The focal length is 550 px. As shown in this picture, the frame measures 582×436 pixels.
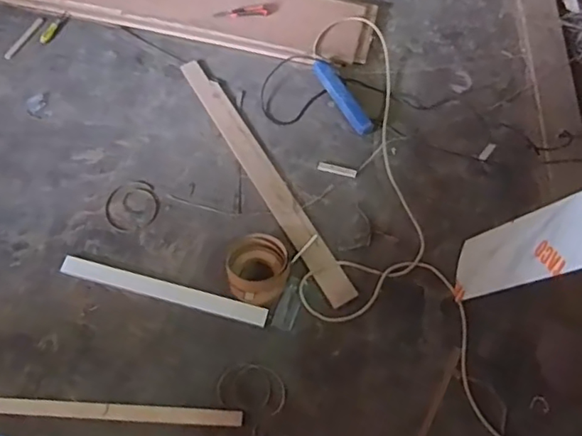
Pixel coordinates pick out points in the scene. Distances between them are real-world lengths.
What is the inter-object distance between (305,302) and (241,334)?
19.8 cm

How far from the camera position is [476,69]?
6.407 ft

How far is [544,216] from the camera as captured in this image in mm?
1308

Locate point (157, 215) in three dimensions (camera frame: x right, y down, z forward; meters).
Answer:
(-0.421, -0.010, 1.693)

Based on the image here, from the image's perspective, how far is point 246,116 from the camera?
1.845 metres

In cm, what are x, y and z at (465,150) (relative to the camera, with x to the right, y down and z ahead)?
(56.6, -22.5, 180.1)

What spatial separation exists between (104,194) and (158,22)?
728 mm

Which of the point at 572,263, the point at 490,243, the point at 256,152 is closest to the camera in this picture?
the point at 572,263

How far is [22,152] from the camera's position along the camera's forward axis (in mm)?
1779

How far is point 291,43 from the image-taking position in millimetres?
1917

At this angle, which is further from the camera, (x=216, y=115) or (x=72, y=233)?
(x=216, y=115)

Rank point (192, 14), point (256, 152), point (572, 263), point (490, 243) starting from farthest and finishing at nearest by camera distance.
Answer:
point (192, 14) → point (256, 152) → point (490, 243) → point (572, 263)

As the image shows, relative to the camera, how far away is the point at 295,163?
1.753m

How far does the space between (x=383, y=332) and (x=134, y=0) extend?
1.500 meters

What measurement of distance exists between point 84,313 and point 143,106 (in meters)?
0.735

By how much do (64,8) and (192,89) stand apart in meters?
0.662

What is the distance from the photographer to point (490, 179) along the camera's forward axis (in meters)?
1.756

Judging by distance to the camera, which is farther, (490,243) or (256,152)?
(256,152)

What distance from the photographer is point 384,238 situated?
1.653 meters

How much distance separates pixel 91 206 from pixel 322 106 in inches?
32.48

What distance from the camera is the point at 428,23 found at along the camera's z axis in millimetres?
2029

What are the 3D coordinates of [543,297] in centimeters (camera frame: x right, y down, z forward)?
(67.6, 21.0, 151.5)

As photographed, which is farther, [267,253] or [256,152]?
[256,152]
